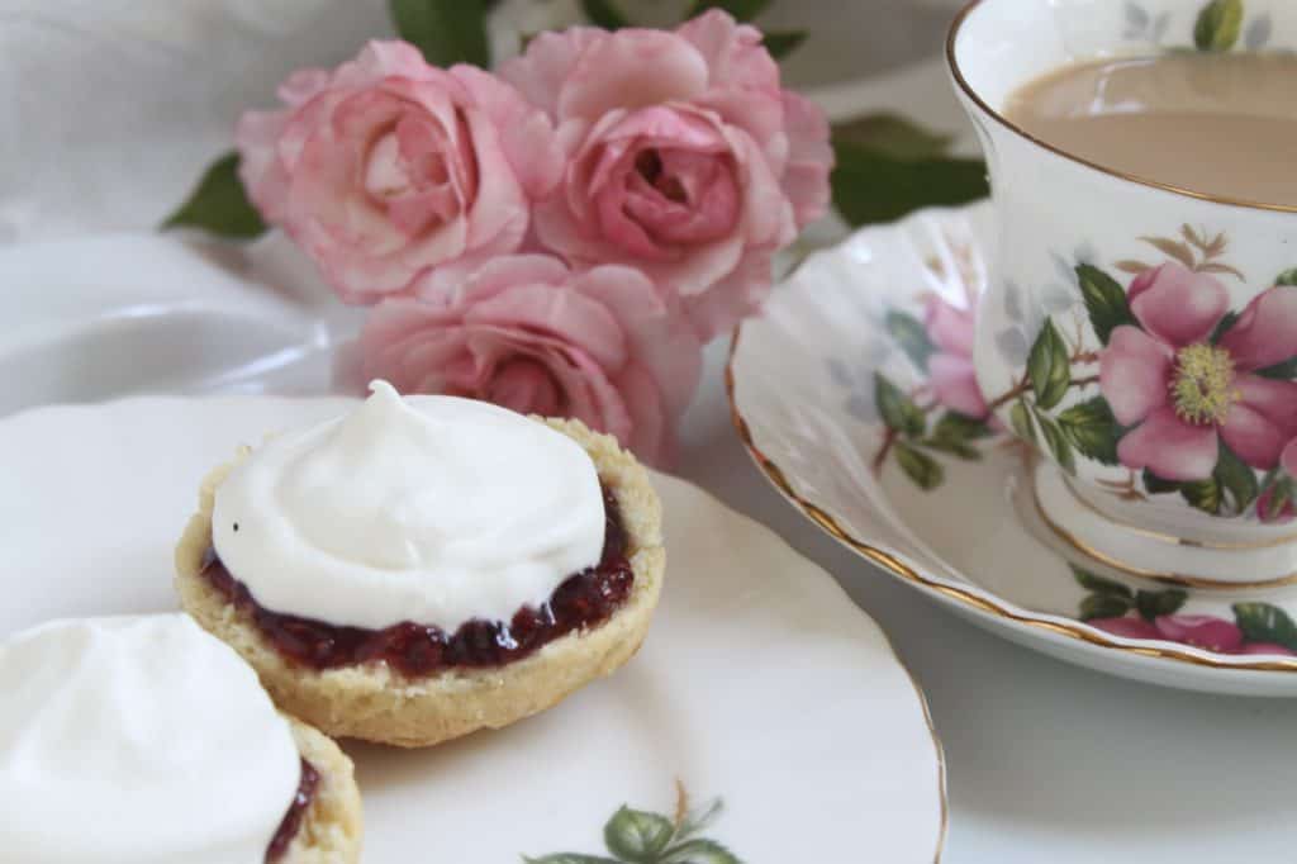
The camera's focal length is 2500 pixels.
(1) Please, the length of the cream topping swirl at <411, 514>? Give it in cm. Format: JSON
Solution: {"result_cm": 5.1}
(2) Would the scone half at <445, 691> make it through a 13 centimeters-wide passage? Format: JSON
Solution: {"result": true}
(3) What is the distance between the camera and the scone half at <445, 691>? Give it in cm. Format: JSON
Solution: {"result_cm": 32.3}
(4) The cream topping swirl at <411, 514> — depth? Give it in cm. Format: JSON
Solution: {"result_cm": 32.6}
